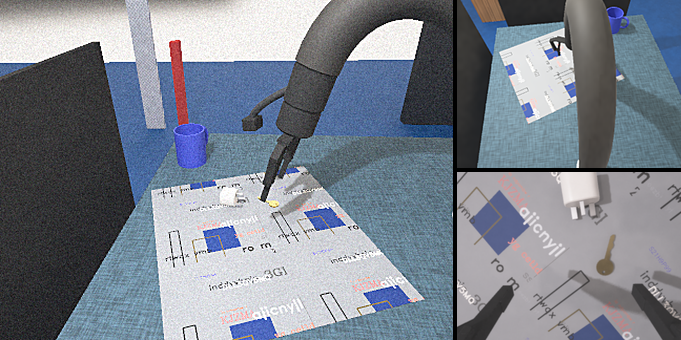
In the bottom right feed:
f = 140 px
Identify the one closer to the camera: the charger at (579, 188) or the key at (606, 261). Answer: The charger
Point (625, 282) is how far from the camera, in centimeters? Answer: 17.9 cm
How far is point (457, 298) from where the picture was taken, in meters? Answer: 0.221 m
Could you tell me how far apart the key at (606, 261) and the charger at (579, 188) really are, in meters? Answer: 0.091 m
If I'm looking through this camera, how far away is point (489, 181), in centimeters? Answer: 18.5 cm
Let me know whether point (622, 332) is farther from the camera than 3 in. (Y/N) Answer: Y
